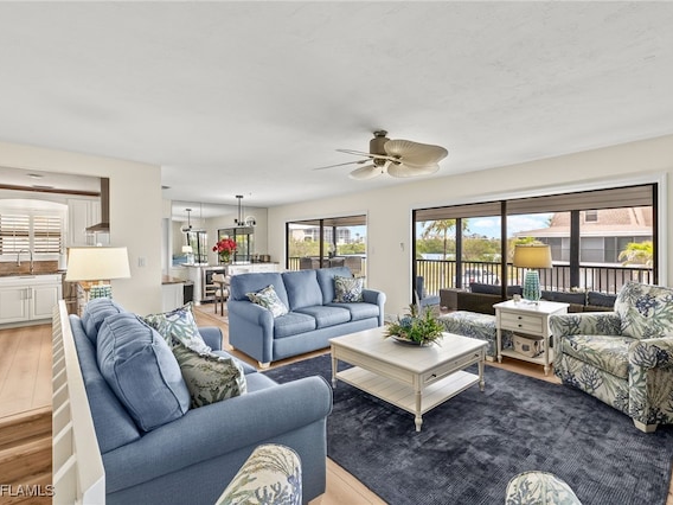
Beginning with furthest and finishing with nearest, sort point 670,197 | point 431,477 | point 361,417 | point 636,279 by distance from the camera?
point 636,279 → point 670,197 → point 361,417 → point 431,477

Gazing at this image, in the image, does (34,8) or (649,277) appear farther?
(649,277)

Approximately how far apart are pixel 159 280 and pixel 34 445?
107 inches

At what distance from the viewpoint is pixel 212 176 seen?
5097 millimetres

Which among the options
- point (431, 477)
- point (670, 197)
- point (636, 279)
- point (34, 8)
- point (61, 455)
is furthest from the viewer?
point (636, 279)

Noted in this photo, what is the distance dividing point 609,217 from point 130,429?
487 centimetres

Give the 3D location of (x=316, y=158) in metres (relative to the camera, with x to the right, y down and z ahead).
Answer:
(-0.22, -1.13, 4.04)

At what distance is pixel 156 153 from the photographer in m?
3.89

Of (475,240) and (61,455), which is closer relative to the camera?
(61,455)

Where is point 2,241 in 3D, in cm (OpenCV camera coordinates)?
(-497, -17, 528)

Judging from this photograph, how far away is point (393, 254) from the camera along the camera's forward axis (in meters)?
5.74

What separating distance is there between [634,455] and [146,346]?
2798 mm

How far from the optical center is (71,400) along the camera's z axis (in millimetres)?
1139

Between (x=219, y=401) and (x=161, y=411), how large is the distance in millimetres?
249

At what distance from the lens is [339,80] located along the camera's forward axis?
7.03 ft

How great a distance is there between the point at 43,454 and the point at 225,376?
1327mm

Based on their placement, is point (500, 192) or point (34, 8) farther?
point (500, 192)

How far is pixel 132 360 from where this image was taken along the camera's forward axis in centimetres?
129

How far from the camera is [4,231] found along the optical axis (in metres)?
5.28

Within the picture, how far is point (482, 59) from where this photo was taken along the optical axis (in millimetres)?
1899

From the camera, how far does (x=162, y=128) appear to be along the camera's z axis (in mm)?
3085

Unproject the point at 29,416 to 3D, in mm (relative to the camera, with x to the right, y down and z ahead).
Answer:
(-1814, 971, 2083)

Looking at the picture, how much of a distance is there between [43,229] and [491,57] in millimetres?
6646
